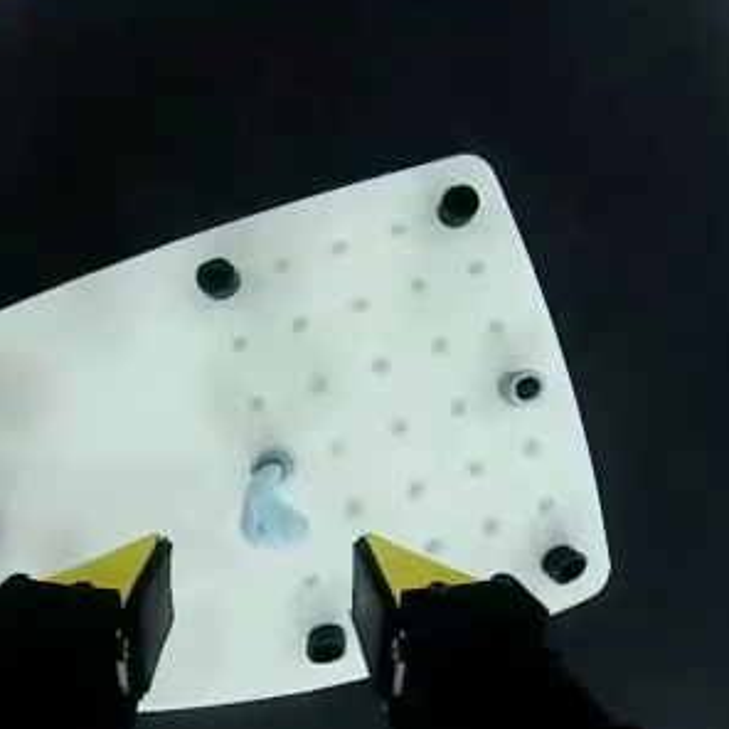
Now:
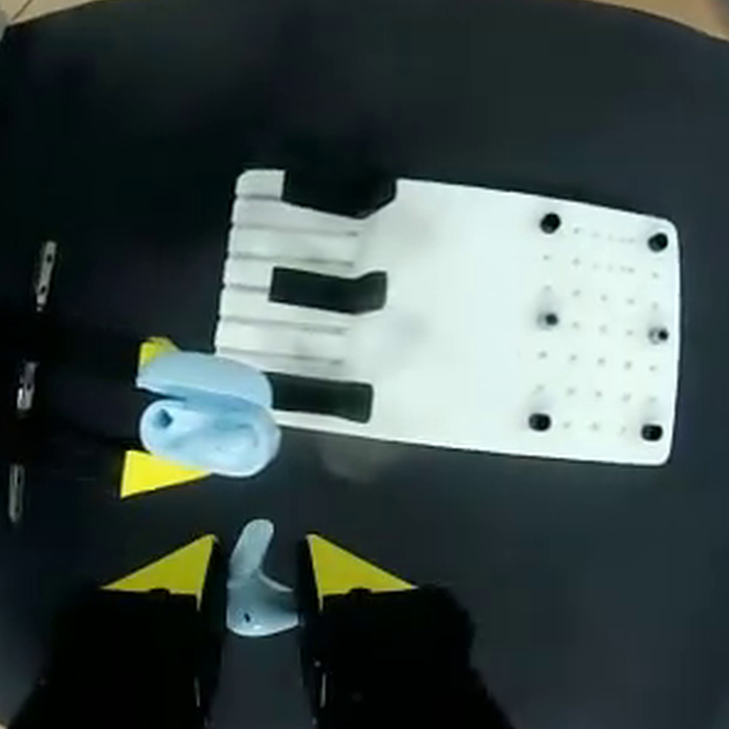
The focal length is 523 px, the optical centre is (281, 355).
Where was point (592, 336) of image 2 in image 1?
[380, 451]
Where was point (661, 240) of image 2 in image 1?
[462, 198]
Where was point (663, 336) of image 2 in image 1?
[531, 382]
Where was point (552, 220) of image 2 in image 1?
[219, 270]
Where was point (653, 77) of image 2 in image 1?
out of view
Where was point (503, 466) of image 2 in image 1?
[305, 702]
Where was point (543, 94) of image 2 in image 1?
[173, 58]
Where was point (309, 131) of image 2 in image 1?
out of view
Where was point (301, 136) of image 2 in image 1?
out of view
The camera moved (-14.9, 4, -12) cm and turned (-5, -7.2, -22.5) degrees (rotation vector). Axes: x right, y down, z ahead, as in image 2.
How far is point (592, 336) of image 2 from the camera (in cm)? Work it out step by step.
Match in image 1: (380, 451)
Lens distortion: too large to triangulate
Estimated depth ≈ 27.4 cm
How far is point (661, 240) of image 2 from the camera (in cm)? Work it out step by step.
Match in image 1: (462, 198)
Lens distortion: too large to triangulate
Estimated depth ≈ 25.8 cm
